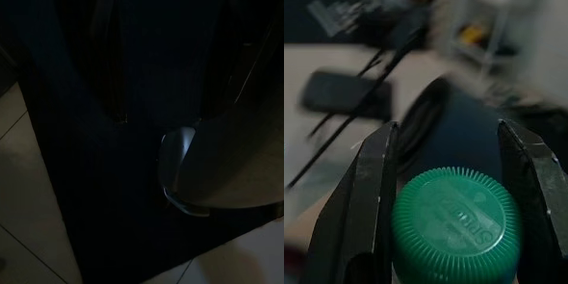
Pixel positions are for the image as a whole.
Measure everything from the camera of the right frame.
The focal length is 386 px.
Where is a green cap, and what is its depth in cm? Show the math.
Location: (455, 233)
Endpoints: (394, 241), (521, 241)
Span in pixels = 521 - 394 = 127 px
Physical span: about 2.5 cm
Depth = focal length * physical span / span in pixels = 386 * 2.5 / 127 = 7.6 cm
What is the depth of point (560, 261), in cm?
6.4
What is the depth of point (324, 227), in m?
0.072
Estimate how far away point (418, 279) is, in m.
0.072
